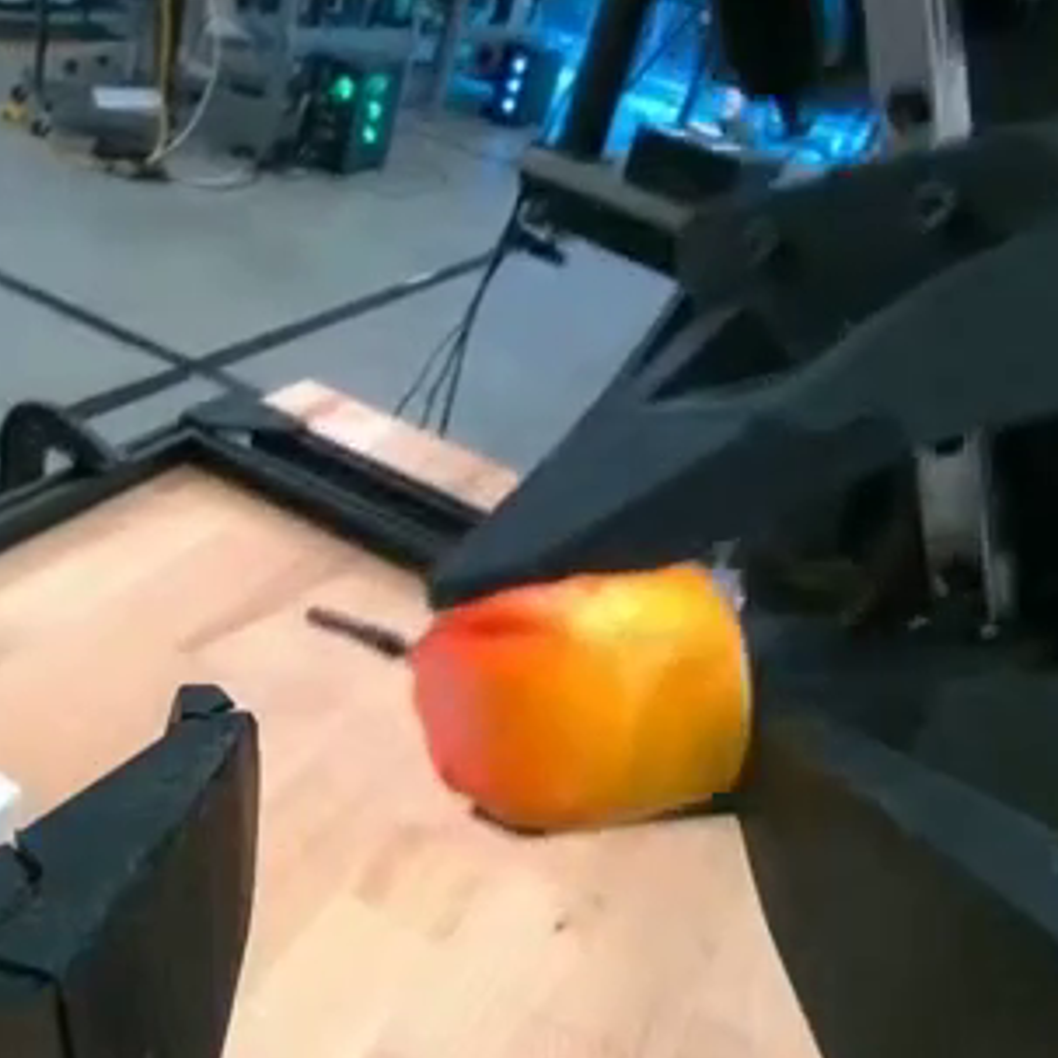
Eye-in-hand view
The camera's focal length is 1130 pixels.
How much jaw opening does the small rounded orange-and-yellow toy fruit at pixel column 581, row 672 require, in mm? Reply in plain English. The physical width of the small rounded orange-and-yellow toy fruit at pixel column 581, row 672 comes out to 22 millimeters.
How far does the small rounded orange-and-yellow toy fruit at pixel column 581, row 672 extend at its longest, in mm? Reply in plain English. A ruler laid along the small rounded orange-and-yellow toy fruit at pixel column 581, row 672 would read about 31 millimeters.
